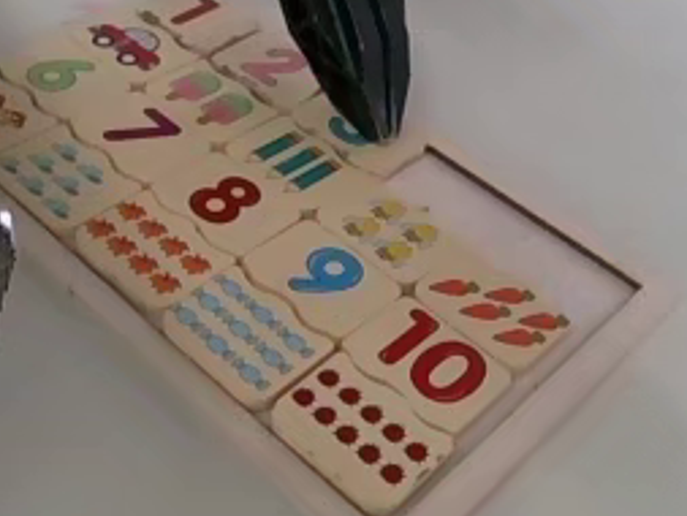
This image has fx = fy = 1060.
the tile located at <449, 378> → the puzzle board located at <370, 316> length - 2.5 centimetres
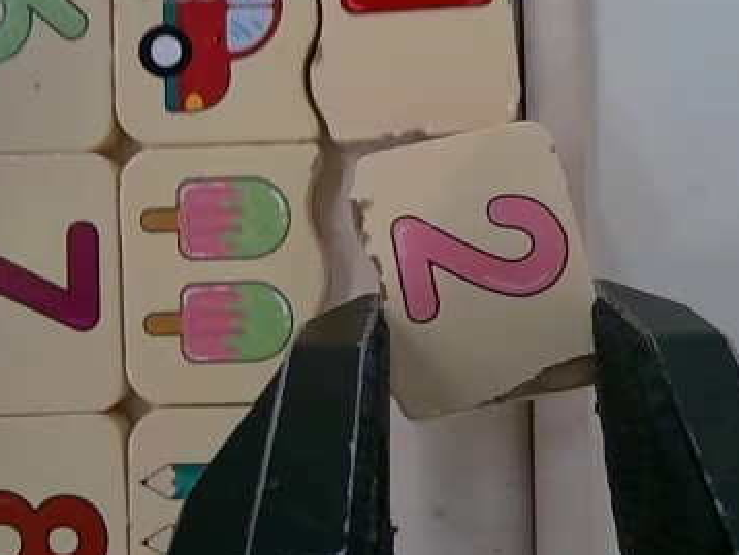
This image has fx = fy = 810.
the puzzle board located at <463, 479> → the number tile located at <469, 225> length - 3.6 centimetres
